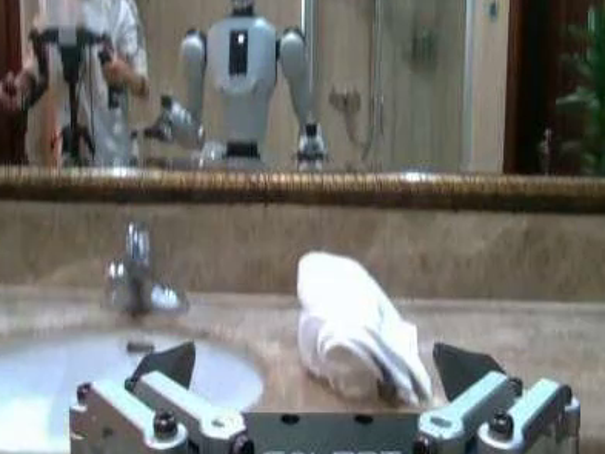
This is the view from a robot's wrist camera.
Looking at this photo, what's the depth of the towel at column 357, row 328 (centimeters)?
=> 59.1
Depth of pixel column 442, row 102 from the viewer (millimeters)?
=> 2981
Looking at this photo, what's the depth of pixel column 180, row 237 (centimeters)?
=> 91.5
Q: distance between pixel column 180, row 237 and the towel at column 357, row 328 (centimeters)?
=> 43.9
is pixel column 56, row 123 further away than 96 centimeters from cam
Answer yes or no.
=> yes
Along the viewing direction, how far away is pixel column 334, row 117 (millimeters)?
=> 3120
